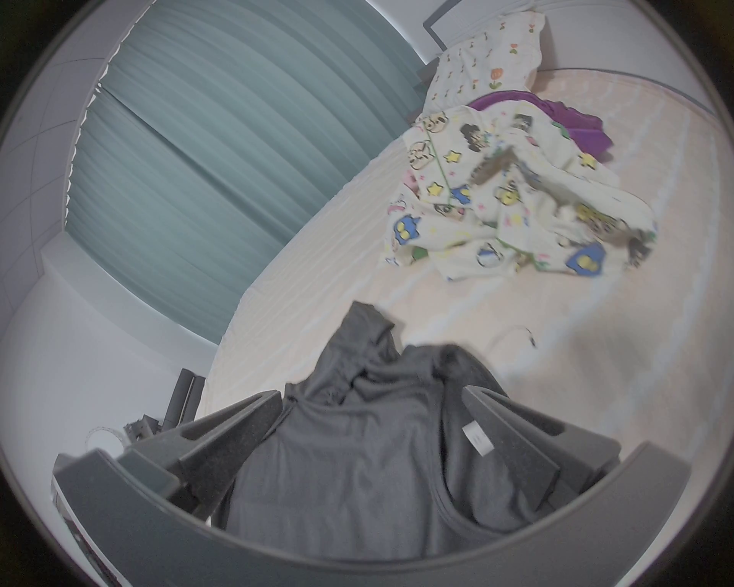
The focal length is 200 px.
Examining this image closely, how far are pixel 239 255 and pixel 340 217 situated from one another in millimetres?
1281

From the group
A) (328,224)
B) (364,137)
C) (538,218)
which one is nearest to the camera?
(538,218)

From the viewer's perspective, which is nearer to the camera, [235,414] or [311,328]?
[235,414]

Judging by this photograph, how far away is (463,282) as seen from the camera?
204 mm

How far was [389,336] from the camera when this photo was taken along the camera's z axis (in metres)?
0.209

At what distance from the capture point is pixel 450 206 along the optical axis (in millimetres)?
214

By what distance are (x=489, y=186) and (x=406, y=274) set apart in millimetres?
151

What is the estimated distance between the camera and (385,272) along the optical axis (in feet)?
1.017

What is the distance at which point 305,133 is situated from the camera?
103.5 cm

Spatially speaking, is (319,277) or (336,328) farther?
(319,277)

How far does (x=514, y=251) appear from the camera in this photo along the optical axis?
156 millimetres

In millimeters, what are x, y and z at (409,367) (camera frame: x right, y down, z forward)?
(34, 59, 150)

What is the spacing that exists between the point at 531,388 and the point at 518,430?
96mm

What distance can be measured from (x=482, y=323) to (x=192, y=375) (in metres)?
2.695

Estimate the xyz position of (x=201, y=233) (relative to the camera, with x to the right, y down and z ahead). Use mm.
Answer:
(-1358, -493, 1296)

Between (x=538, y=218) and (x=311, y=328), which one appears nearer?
(x=538, y=218)

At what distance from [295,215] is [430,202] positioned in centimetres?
139.3

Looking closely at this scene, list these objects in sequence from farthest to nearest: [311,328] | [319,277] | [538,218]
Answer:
1. [319,277]
2. [311,328]
3. [538,218]

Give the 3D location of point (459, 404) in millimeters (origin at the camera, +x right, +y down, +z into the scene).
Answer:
(72, 86, 133)

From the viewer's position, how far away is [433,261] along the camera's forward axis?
0.228 m

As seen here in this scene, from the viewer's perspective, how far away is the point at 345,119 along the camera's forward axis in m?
1.020

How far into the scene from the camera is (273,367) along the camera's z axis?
15.45 inches

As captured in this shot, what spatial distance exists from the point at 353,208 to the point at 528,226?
0.563m
